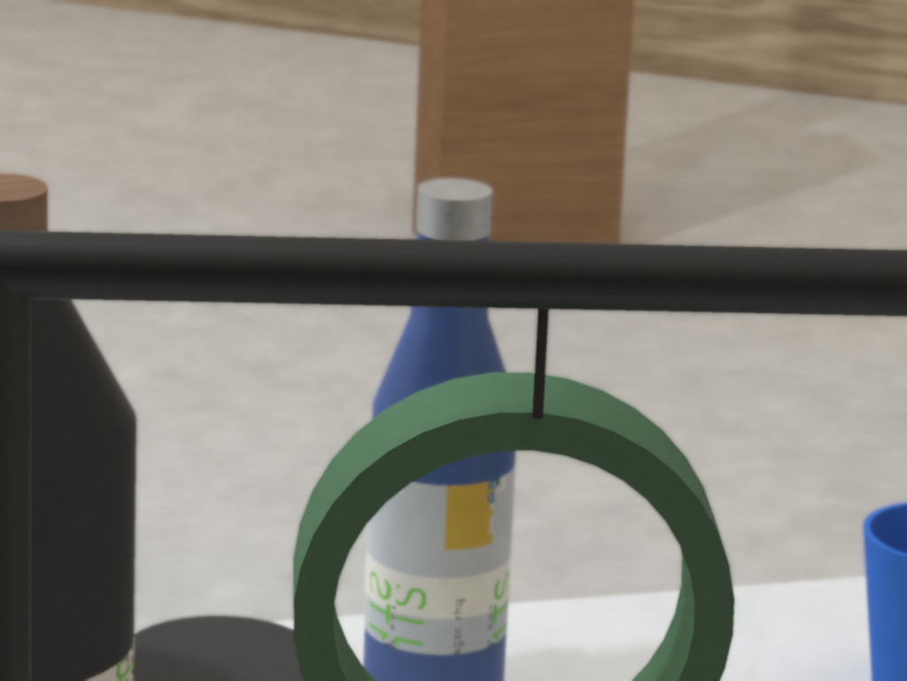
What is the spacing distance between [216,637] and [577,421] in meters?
0.529

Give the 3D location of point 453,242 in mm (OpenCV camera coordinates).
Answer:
(0, -20, 691)

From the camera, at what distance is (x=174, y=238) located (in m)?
0.686

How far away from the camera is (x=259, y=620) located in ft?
4.039

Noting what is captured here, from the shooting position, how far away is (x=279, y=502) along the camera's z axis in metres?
3.307

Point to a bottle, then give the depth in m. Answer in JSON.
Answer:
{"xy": [449, 509], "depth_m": 1.392}

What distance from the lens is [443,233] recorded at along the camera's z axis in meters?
1.369

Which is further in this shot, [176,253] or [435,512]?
[435,512]

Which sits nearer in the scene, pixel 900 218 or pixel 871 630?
pixel 871 630

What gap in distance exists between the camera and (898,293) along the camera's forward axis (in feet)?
2.275

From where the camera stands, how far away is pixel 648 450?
0.710 metres

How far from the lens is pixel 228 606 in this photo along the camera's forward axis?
3.073m

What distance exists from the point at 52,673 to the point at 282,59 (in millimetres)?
3779

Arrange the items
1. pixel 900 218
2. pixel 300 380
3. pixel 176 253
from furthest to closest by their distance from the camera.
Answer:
pixel 900 218, pixel 300 380, pixel 176 253

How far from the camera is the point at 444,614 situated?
1408 millimetres

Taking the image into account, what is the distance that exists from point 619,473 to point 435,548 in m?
0.691

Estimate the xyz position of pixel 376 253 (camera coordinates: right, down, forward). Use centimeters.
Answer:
(-1.5, -1.7, 68.7)

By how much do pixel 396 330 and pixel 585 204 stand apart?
1.215ft
